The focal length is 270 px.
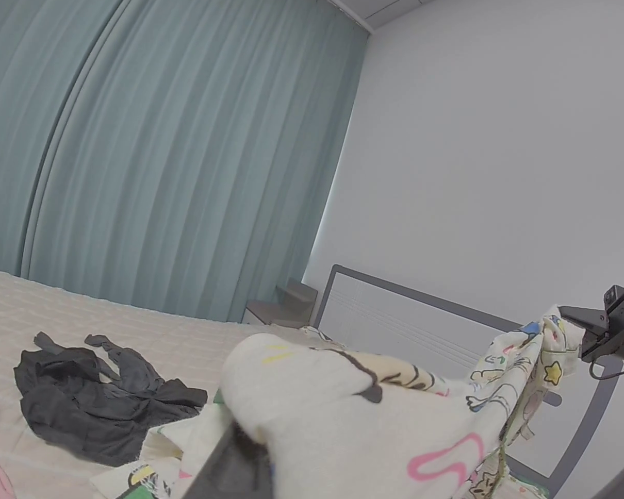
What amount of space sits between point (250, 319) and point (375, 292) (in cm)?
85.8

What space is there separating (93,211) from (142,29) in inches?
42.10

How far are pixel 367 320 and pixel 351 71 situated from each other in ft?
6.179

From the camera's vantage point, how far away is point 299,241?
1913mm

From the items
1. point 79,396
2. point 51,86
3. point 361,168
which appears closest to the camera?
point 79,396

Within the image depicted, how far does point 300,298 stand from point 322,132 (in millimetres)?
1180

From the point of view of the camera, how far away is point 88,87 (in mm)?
938

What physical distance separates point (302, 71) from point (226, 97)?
625mm

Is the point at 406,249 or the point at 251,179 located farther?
the point at 251,179

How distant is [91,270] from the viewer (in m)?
1.112

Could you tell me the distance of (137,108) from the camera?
1118mm

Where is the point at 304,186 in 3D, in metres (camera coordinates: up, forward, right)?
(0.441, 1.840, -0.048)

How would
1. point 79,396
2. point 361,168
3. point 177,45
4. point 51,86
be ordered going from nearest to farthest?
point 79,396 → point 51,86 → point 177,45 → point 361,168

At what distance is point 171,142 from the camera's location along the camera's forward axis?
1.257 meters

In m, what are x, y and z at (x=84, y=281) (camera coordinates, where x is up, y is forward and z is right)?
(-0.176, 1.095, -1.190)

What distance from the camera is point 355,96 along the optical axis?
1981 mm

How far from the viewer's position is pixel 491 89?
108.5 centimetres

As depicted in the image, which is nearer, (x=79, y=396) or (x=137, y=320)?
(x=79, y=396)

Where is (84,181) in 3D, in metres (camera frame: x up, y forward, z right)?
(0.351, 1.027, -1.136)

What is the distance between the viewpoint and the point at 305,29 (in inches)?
63.79

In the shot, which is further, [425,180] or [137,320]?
[425,180]

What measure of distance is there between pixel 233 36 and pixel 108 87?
0.829 metres

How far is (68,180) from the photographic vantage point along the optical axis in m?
0.976
